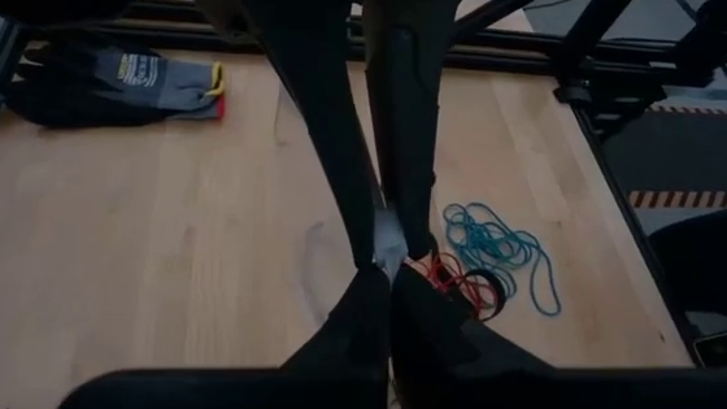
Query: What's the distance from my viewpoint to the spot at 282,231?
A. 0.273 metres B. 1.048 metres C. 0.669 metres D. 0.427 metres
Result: D. 0.427 metres
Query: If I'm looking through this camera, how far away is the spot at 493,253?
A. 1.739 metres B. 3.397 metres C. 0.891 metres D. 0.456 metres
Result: D. 0.456 metres
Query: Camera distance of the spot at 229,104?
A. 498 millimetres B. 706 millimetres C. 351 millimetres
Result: A. 498 millimetres
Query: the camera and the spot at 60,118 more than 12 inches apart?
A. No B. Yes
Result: B. Yes
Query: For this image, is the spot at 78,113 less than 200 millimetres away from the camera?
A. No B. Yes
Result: A. No
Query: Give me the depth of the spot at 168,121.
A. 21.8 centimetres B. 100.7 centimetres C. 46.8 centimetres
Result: C. 46.8 centimetres
